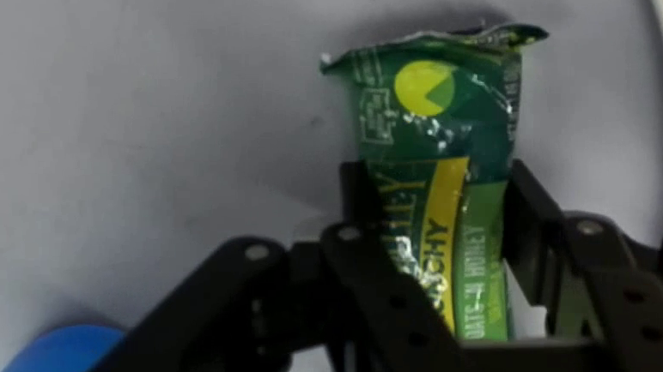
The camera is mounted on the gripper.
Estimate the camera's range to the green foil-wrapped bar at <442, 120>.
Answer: Looks like 14.5 centimetres.
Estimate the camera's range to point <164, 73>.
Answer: Looks like 16.8 centimetres.
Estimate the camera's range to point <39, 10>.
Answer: Looks like 16.2 centimetres.
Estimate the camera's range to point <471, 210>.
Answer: Looks like 15.2 centimetres.
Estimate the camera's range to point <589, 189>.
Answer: Looks like 17.6 centimetres.
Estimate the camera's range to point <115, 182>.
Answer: Looks like 18.0 centimetres.
